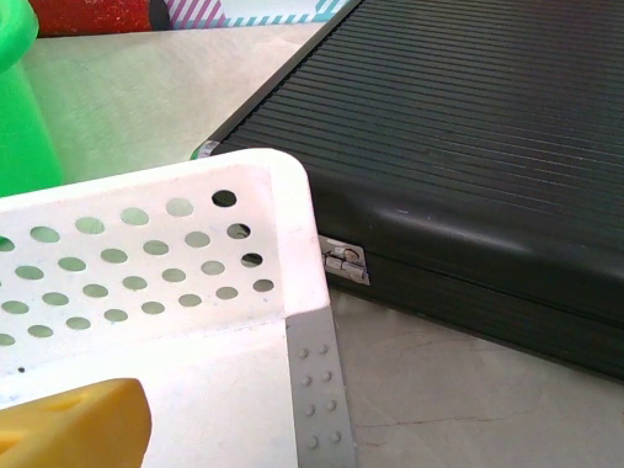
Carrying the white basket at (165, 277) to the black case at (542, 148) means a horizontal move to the right in the frame.
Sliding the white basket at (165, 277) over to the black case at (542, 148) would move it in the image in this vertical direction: up.
